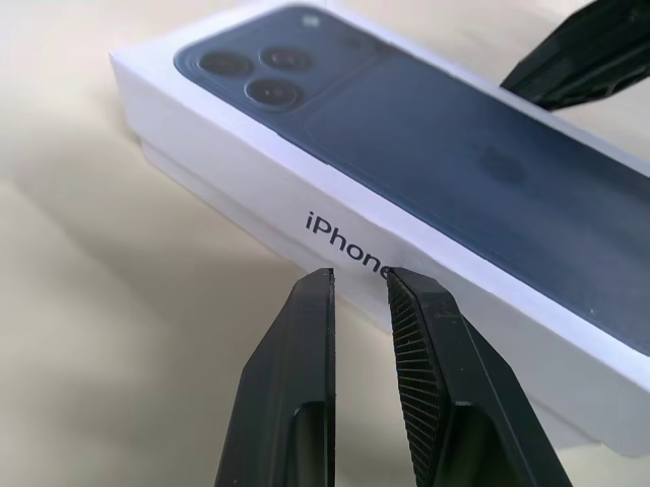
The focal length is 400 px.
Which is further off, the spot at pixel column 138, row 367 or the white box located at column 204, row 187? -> the white box located at column 204, row 187
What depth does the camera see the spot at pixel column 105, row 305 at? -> 11.8 cm
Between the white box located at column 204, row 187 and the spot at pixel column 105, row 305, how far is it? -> 4.9 cm
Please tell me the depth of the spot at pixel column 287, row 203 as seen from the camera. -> 11.1 cm
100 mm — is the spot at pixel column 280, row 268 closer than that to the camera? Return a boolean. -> false
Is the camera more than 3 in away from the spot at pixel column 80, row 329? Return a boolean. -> true
